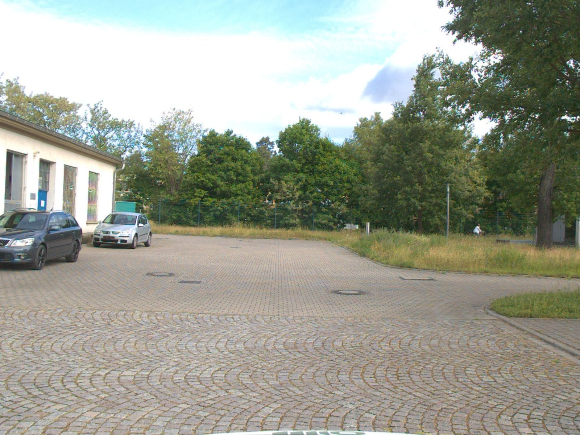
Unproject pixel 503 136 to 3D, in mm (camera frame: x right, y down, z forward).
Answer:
(4458, -1609, 12244)

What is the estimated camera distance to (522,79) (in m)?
10.7

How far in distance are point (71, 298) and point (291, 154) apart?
50430 millimetres

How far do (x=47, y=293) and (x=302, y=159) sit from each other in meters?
49.6

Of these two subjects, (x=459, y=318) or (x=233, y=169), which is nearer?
(x=459, y=318)

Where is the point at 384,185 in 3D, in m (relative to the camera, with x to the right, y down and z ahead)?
(7.03, -2.25, 43.43)

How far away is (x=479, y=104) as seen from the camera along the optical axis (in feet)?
35.4

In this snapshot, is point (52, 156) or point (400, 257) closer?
point (400, 257)

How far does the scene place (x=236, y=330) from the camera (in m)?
7.78

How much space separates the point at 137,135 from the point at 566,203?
148ft

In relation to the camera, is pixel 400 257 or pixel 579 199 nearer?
pixel 400 257

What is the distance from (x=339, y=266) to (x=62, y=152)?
1243 centimetres

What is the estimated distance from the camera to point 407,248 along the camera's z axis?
70.9 feet

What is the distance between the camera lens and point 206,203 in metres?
57.0

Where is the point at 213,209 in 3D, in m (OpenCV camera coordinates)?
(-7.43, -0.72, 57.03)

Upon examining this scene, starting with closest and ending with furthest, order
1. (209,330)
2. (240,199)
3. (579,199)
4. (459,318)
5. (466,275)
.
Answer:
(209,330) → (459,318) → (466,275) → (579,199) → (240,199)

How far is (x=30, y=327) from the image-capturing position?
7557 millimetres

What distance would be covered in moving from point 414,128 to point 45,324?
3701 cm

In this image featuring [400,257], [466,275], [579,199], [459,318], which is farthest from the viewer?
[579,199]

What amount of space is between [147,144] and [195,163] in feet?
19.0

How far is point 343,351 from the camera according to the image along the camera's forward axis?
6754mm

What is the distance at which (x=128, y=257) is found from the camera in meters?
20.4

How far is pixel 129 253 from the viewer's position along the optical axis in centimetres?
2211
